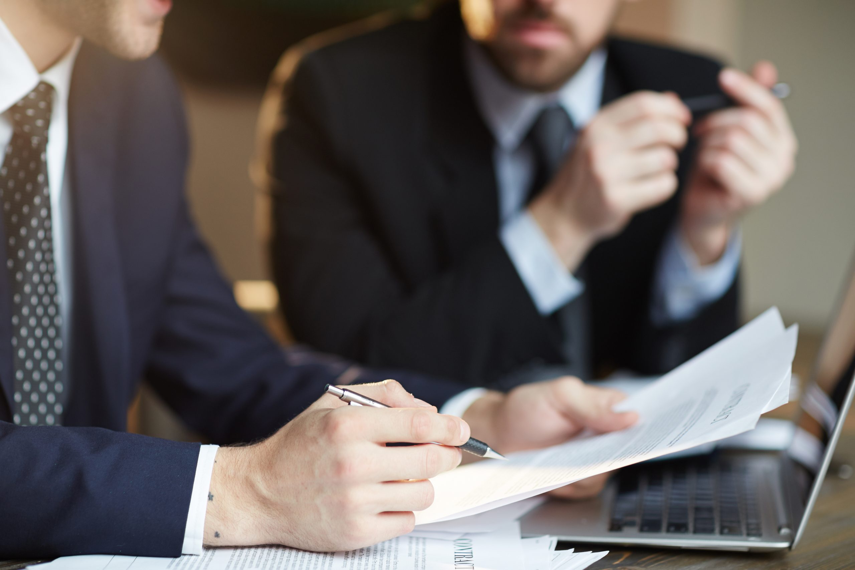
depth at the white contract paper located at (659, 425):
81.6 centimeters
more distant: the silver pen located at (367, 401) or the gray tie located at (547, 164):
the gray tie
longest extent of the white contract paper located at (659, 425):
28.7 centimeters
